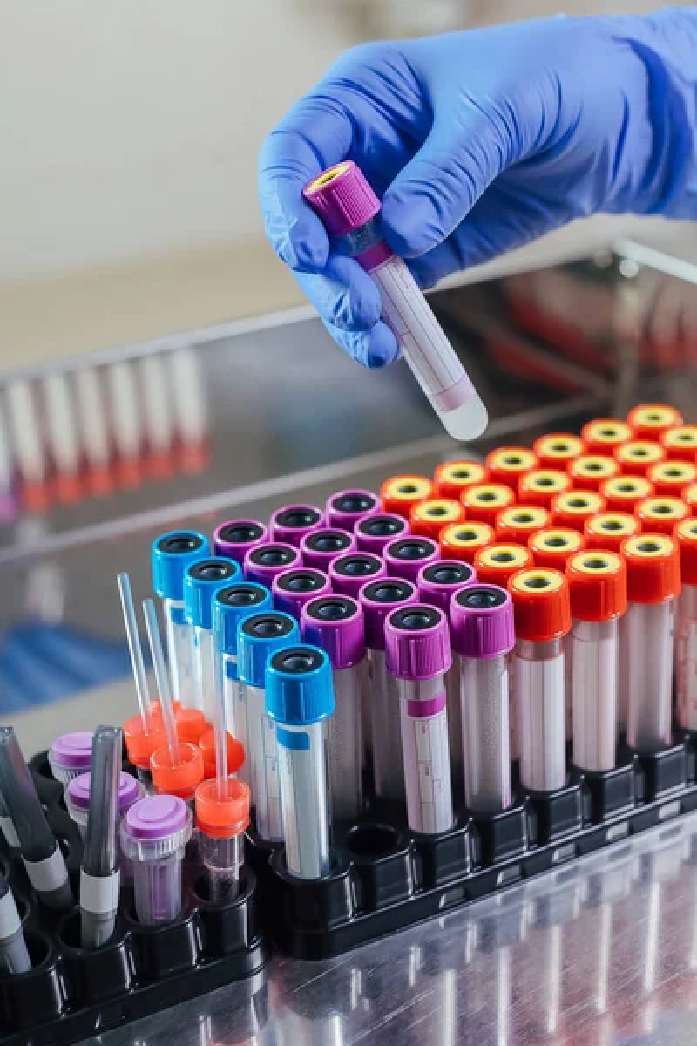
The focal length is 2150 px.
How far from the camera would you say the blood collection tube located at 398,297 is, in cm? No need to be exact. 56 centimeters
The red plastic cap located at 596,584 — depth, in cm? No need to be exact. 56 centimeters
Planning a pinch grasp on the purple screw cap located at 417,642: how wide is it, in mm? 16 millimeters
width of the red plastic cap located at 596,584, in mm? 15 millimeters
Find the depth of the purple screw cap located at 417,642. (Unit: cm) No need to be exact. 54 centimeters
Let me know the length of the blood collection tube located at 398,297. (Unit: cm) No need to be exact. 8 centimeters
